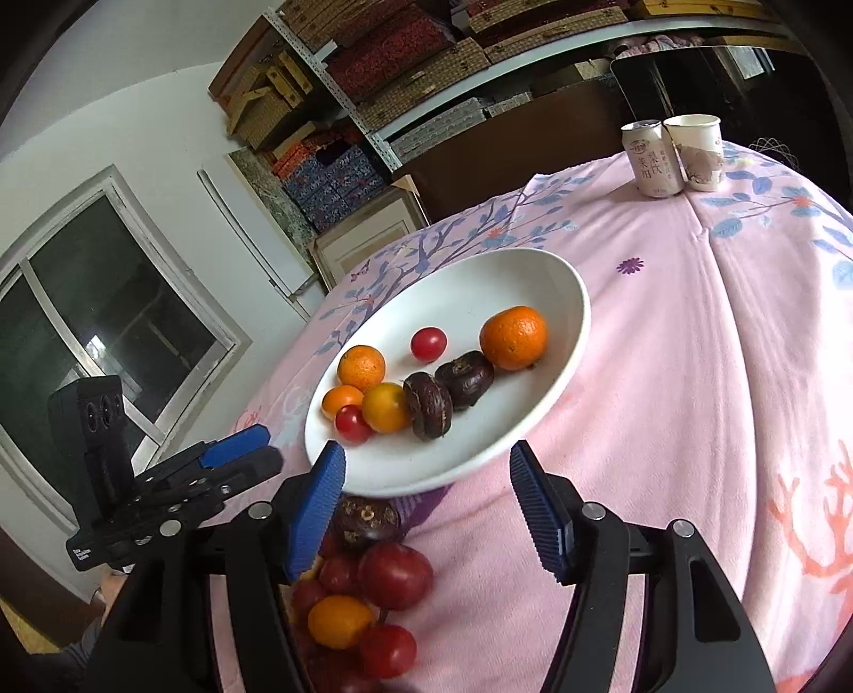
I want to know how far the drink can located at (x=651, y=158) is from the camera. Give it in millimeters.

249 millimeters

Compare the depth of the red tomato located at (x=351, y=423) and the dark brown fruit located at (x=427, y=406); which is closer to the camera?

The dark brown fruit

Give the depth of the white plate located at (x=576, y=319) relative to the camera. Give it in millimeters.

187 millimeters

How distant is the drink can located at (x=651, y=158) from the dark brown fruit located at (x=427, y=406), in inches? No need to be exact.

14 inches

